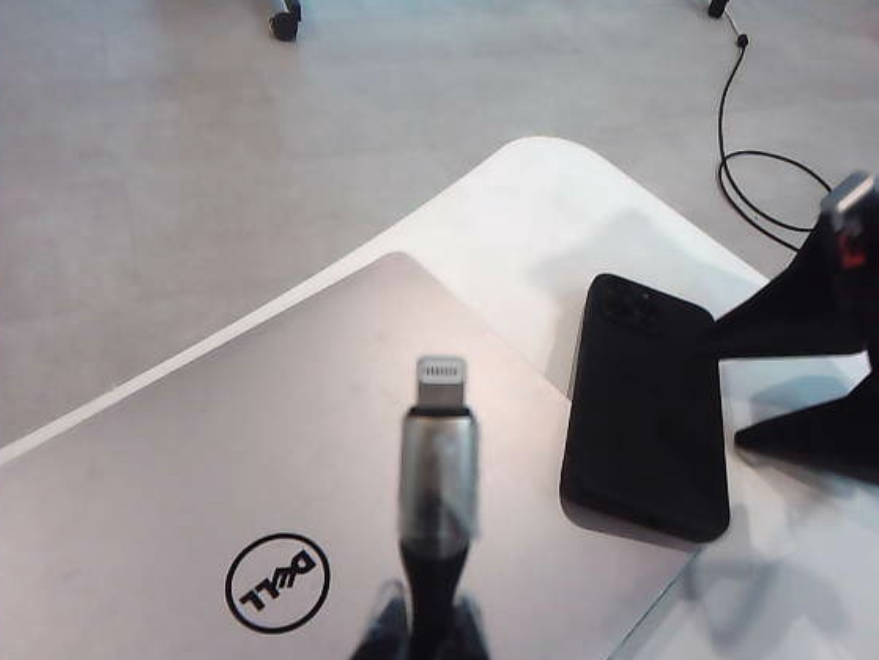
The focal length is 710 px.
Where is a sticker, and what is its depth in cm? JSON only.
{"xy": [278, 580], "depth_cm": 28.9}
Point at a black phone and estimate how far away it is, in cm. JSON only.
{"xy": [645, 463], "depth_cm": 34.3}
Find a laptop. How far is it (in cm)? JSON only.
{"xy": [232, 490], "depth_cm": 30.7}
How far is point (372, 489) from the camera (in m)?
0.32
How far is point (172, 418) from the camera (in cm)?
32.3
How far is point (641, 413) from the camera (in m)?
0.36
